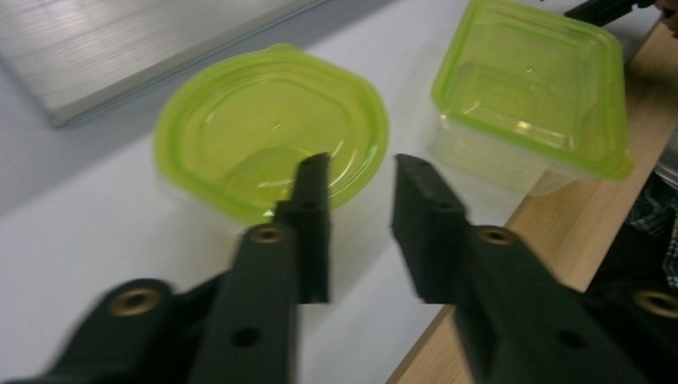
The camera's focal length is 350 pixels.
Question: Distance from the spot at pixel (406,280) to the round container seen at (272,132)?
Answer: 11.0 cm

Question: Find the depth of the round container seen at (272,132).
Answer: 19.1 cm

Question: Quick one: depth of the spot at pixel (290,111)?
Answer: 19.2 cm

Question: Give the depth of the spot at pixel (406,280) relative to the camera.
Answer: 19.1 cm

Question: how far away is the spot at pixel (560,216) from the camera in this shot
Answer: 23.1 cm

Question: Please tell me the depth of the spot at pixel (322,184) as seen from the camera.
Answer: 9.8 cm

Question: depth from camera for the spot at pixel (120,360)
Answer: 5.0 cm

